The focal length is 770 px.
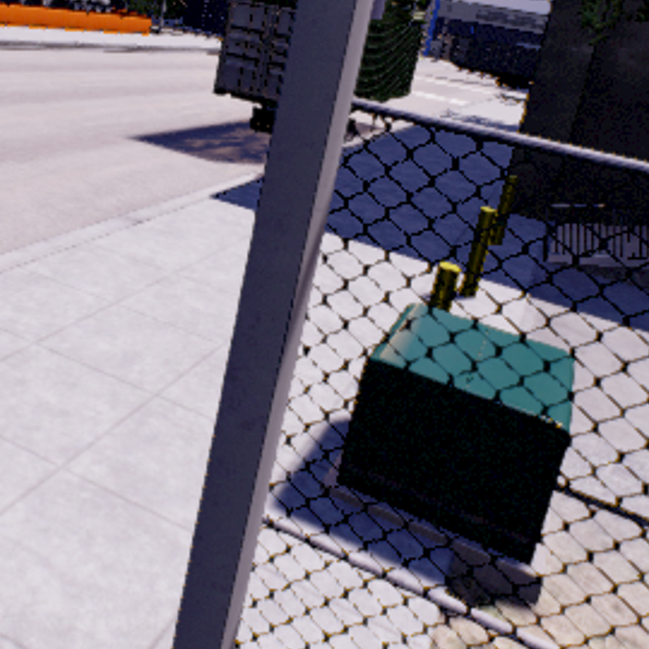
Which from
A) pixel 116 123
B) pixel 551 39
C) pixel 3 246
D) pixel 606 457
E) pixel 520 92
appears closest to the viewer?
pixel 606 457

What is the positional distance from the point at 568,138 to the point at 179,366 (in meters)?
11.1

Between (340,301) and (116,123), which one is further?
(116,123)

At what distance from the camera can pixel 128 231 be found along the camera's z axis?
9911mm

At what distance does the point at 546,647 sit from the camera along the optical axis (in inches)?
113

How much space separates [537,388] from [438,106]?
3494cm

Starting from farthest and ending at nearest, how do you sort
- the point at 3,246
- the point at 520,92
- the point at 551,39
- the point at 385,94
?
the point at 520,92 → the point at 385,94 → the point at 551,39 → the point at 3,246

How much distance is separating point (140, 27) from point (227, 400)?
150ft

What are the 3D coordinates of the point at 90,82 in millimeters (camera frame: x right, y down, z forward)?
(-7551, -7728, 23119)

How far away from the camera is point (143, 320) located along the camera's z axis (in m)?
7.60

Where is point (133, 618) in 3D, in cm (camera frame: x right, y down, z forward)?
(-103, 150, 436)

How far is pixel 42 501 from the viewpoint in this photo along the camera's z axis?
496cm

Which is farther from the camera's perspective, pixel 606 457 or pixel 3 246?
pixel 3 246

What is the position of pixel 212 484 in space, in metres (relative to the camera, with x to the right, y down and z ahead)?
(-0.39, 0.51, 2.71)

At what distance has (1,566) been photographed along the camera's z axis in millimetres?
4414

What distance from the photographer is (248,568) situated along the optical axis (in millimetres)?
2937

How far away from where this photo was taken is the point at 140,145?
52.8ft

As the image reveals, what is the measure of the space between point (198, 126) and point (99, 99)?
3.29 meters

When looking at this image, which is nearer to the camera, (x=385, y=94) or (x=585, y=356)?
(x=585, y=356)

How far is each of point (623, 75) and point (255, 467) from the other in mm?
14846

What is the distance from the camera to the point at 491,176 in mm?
19897

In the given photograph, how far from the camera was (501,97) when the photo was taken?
53.4 meters

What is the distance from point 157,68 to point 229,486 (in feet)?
101
